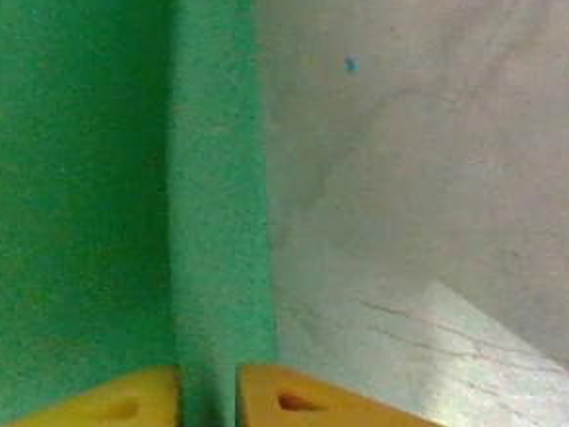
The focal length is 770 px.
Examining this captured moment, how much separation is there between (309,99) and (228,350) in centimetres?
3.3

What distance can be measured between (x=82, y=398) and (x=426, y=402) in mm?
53

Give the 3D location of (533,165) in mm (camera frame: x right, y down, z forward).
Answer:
(25, -5, 82)

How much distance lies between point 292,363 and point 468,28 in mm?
74

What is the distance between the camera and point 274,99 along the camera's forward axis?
0.335 feet

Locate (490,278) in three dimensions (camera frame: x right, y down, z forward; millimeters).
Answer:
(24, 7, 94)

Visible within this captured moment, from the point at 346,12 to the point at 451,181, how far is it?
0.074ft

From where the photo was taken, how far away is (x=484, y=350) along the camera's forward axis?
0.10 metres

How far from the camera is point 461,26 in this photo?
7.8cm

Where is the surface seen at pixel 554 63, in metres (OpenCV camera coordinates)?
(0.025, -0.014, 0.074)

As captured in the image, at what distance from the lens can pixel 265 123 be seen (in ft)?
0.35

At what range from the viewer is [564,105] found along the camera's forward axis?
0.249 feet

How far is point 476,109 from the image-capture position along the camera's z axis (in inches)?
3.24

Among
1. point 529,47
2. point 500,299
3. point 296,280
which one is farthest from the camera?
point 296,280

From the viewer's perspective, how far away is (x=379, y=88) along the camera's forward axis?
0.09m

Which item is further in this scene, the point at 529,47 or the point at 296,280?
the point at 296,280

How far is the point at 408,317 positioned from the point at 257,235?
2.3cm

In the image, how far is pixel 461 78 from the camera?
0.08m

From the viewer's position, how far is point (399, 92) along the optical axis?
0.289ft

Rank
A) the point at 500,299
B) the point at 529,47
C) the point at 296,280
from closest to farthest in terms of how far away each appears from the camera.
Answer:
the point at 529,47
the point at 500,299
the point at 296,280

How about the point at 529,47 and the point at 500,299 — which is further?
the point at 500,299
